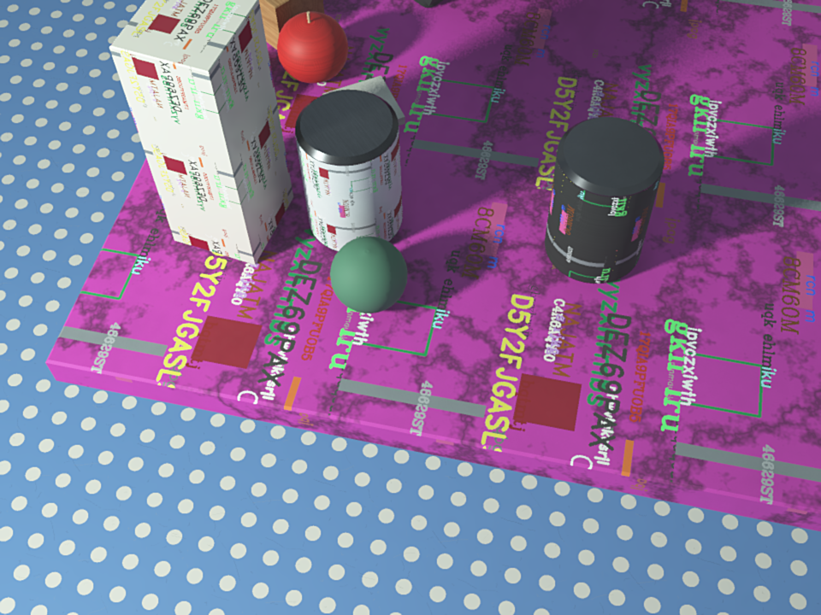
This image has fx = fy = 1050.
What's the distance to the can near x=602, y=198 from the camera position? Use a full sentence. -> In camera coordinates, the can near x=602, y=198 has a depth of 70.9 cm.
How far off is the box near x=208, y=120 from whoever took this picture? Use a full sentence. -> The box near x=208, y=120 has a depth from the camera of 68.5 cm.
How far is the ball near x=369, y=274 from me, looking through this camera? Use a full sentence. -> In camera coordinates, the ball near x=369, y=274 has a depth of 74.0 cm.
Range to point x=426, y=315? Use a full sentence. -> From the lens, point x=426, y=315 is about 78.1 cm away.
